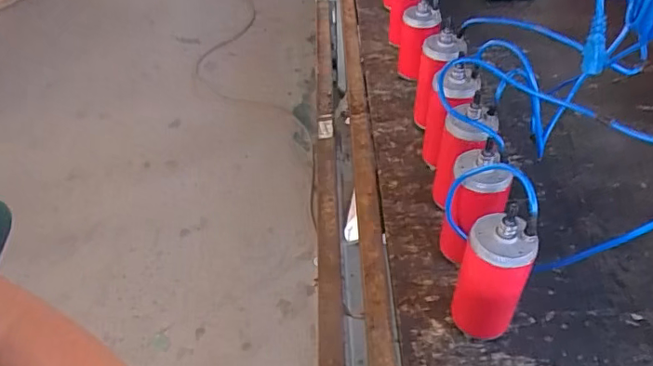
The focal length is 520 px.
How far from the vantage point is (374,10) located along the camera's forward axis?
1.278m

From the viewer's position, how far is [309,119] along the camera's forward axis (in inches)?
83.74

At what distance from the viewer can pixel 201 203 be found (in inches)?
74.41

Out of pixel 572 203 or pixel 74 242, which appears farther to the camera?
pixel 74 242

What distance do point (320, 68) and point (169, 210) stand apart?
3.272ft

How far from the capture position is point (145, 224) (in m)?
1.816

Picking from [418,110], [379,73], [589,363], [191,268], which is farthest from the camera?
[191,268]

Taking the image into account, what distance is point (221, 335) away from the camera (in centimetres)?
150.4

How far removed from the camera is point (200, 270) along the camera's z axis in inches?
65.04

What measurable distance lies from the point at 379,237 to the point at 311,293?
835 mm

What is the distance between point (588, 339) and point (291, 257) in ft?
3.663

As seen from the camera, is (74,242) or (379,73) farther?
(74,242)

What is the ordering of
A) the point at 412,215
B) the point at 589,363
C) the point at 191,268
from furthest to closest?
1. the point at 191,268
2. the point at 412,215
3. the point at 589,363

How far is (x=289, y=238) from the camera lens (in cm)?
175.4

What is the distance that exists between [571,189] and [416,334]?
38.5 cm

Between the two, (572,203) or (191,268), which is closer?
(572,203)

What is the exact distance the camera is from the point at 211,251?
67.15 inches

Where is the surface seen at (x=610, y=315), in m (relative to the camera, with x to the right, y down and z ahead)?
(0.381, 0.178, 0.695)

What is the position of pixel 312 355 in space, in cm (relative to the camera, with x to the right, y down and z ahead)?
(-4.0, 48.3, 145.0)

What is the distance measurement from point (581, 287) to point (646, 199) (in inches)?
8.56

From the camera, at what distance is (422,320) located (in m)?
0.699

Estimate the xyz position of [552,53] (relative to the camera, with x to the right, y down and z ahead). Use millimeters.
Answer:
(529, -304, 1215)

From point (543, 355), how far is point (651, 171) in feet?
1.313
